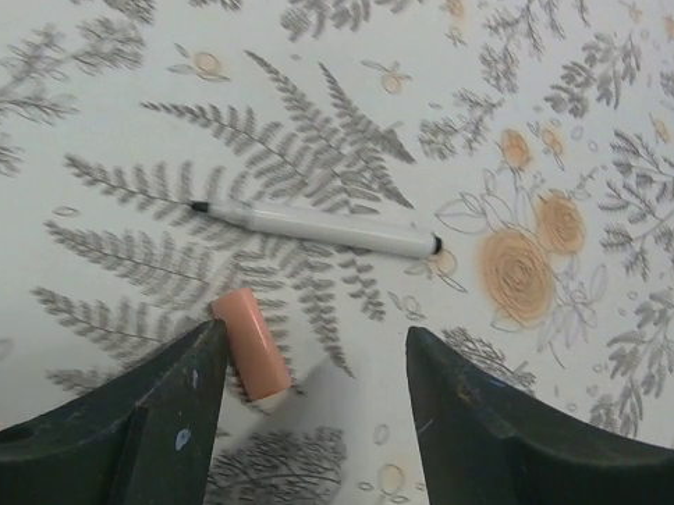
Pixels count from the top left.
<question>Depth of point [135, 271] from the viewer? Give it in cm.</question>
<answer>14.6 centimeters</answer>
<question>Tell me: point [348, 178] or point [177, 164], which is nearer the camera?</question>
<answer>Point [177, 164]</answer>
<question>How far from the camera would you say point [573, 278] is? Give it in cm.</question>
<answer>23.7 centimeters</answer>
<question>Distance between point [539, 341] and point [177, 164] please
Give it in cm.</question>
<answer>15.1 centimeters</answer>
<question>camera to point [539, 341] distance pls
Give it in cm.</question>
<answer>21.6 centimeters</answer>
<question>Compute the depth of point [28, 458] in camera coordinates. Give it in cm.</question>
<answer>5.5 centimeters</answer>
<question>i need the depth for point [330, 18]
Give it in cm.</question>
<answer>20.8 centimeters</answer>
